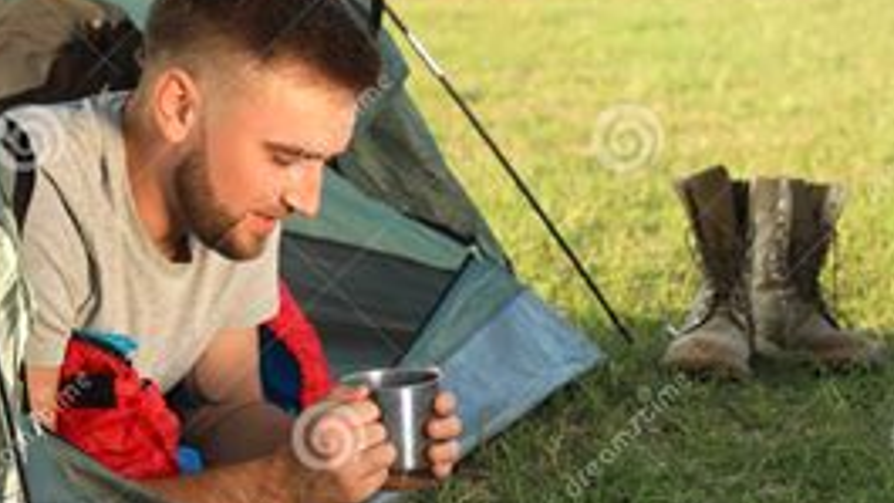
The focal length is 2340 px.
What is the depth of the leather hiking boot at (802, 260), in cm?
486.3
